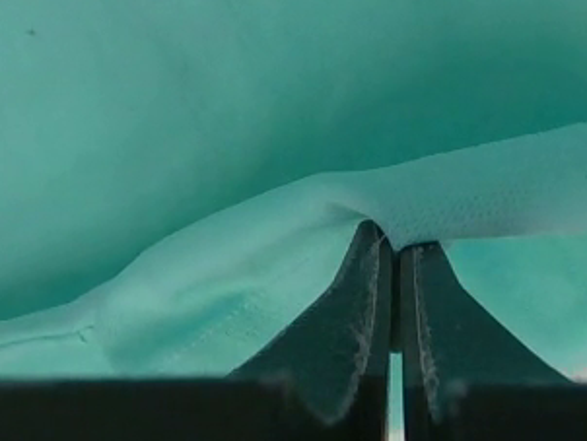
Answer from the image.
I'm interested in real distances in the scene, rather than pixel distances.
Question: Based on this photo, what's the distance between pixel (156, 59) and pixel (102, 78)? Tell me briefly.
Answer: Somewhere around 2.0 centimetres.

Question: Based on this photo, what's the distance between pixel (154, 148) and pixel (53, 204)? Tell me briefly.
Answer: Somewhere around 4.2 centimetres.

Question: Based on this photo, what's the distance between pixel (100, 125) and pixel (496, 327)? Tell me briefly.
Answer: Somewhere around 19.9 centimetres.

Question: Report the depth difference of pixel (154, 148) with respect to pixel (496, 327). Answer in a sentence.
Answer: Pixel (154, 148) sits 17.0 centimetres further back.

Question: Find the distance between pixel (208, 105) and the camera. Tell me briefly.
Answer: Approximately 25.4 centimetres.

Question: What's the camera's distance to pixel (53, 204)? Tell me briefly.
Answer: 27.6 centimetres.

